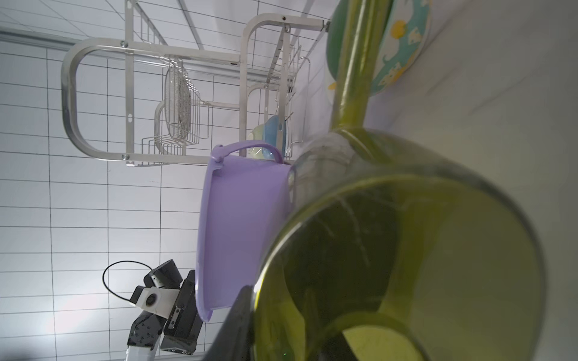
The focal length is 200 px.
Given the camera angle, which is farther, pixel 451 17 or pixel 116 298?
pixel 116 298

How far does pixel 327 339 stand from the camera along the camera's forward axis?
64mm

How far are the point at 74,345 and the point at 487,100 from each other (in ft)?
4.069

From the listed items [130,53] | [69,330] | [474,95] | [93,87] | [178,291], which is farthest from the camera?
[69,330]

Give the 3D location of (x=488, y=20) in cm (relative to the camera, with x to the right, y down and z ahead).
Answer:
(12.5, -9.0, 12.2)

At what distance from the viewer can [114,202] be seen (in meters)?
0.712

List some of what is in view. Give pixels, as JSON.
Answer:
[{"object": "can", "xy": [406, 250]}]

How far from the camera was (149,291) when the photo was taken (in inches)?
15.36

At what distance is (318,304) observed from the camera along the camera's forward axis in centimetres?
8.1

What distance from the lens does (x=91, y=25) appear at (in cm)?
53.8

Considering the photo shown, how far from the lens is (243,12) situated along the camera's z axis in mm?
435

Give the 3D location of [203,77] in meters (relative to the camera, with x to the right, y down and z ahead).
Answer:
(-0.275, -0.343, 0.718)

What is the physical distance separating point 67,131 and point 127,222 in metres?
0.516

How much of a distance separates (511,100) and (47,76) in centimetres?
105.3

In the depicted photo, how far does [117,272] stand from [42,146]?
0.460 metres

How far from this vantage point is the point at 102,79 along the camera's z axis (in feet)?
2.198

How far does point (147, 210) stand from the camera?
73.2cm
